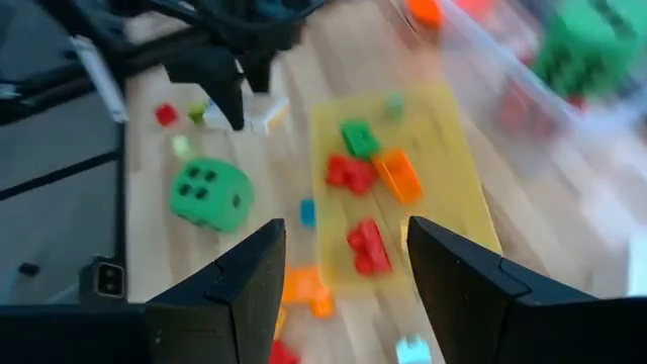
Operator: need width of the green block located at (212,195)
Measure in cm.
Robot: 10.2 centimetres
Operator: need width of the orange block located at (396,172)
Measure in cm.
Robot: 3.7 centimetres
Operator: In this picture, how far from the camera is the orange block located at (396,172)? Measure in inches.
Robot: 16.6 inches
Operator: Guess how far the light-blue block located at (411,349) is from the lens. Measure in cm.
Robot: 33.0 centimetres
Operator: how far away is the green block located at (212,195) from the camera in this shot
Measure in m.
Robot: 0.401 metres
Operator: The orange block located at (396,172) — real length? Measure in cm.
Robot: 7.1 centimetres
